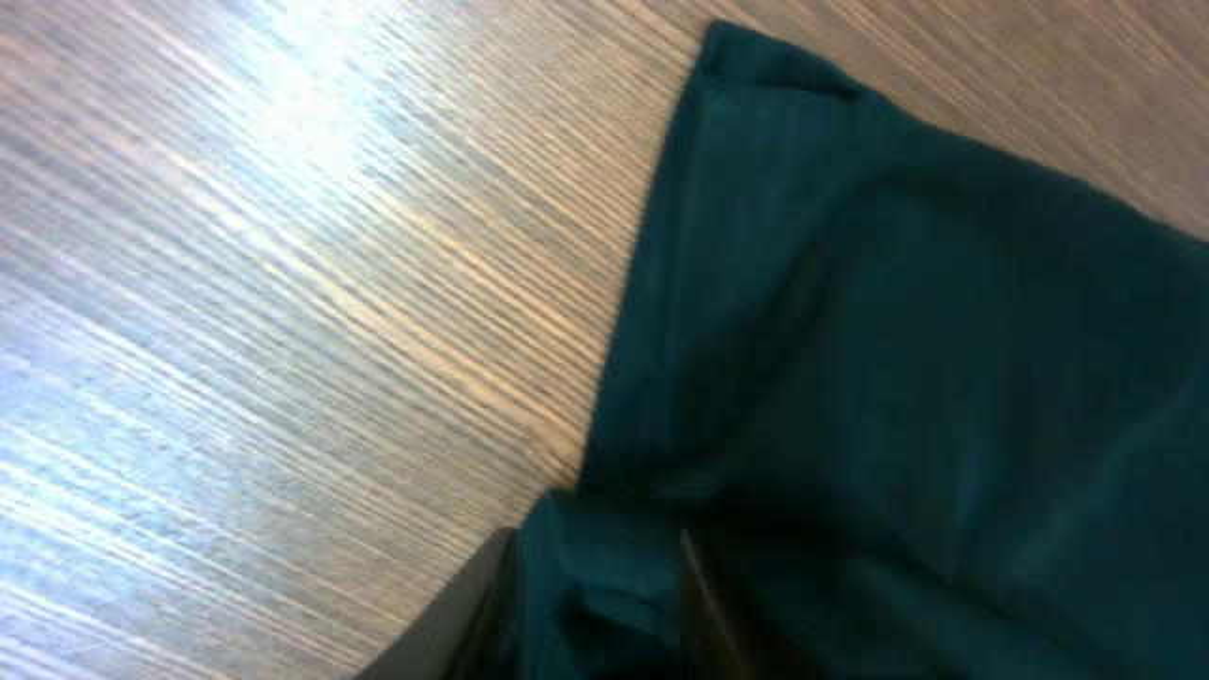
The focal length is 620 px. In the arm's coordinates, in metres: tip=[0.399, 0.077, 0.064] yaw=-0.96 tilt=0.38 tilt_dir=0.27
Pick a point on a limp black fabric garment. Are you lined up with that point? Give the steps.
Limp black fabric garment: at (903, 384)
Where the gripper would land: (566, 436)
Gap right in the image ≈ 0.099 m
Gap up in the image ≈ 0.014 m
Image right, in the arm's axes = (cos(yaw), sin(yaw)) = (cos(-0.96), sin(-0.96)) = (0.574, -0.819)
Image up, in the arm's axes = (-sin(yaw), cos(yaw)) = (0.819, 0.574)
Move = gap right · image right + gap up · image up = 0.099 · (0.574, -0.819) + 0.014 · (0.819, 0.574) = (0.068, -0.073) m
Goal = tip + move = (0.399, 0.077) + (0.068, -0.073) = (0.467, 0.004) m
Distance to move = √(0.068² + (-0.073)²) = 0.100 m
Lined up (within 0.02 m)? 0.100 ≥ 0.02, so no
